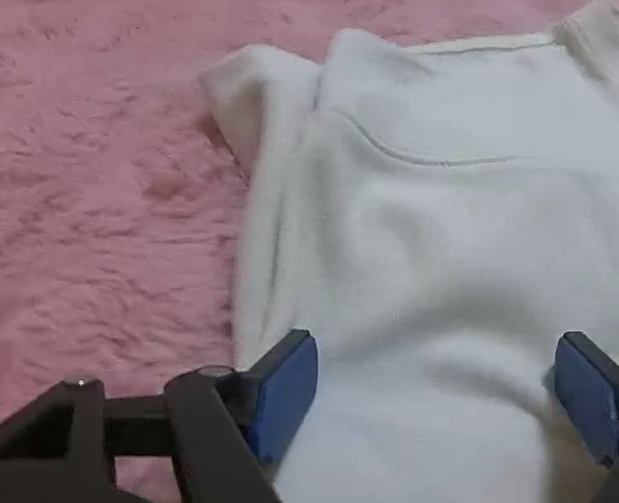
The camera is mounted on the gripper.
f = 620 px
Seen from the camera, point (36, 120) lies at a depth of 25.6 cm.
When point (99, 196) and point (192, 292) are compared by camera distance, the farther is point (99, 196).
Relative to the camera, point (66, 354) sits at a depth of 16.7 cm.
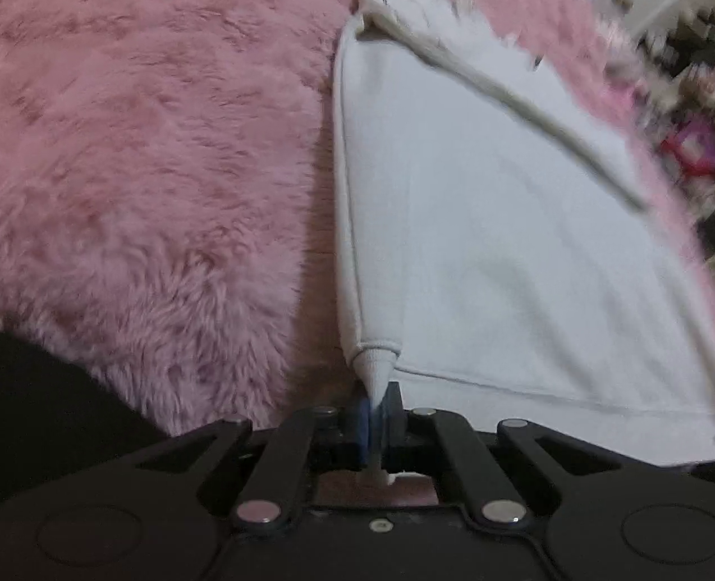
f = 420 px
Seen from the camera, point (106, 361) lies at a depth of 14.2 cm.
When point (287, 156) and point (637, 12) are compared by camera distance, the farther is point (637, 12).
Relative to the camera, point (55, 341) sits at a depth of 13.4 cm.
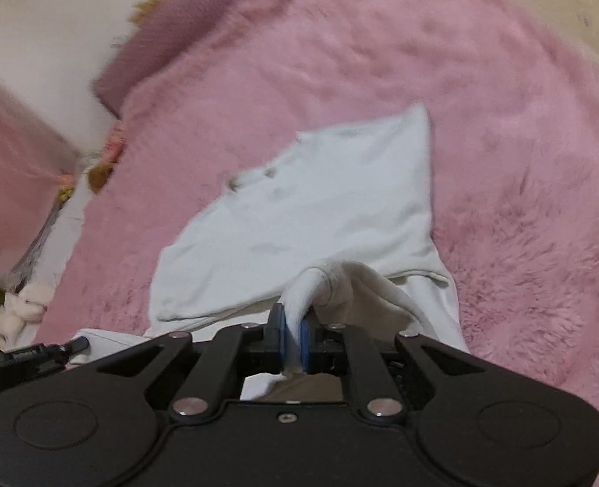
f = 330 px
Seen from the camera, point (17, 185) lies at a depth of 122.7 cm.
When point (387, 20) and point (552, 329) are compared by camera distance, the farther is point (387, 20).
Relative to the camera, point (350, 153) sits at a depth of 37.9 cm.
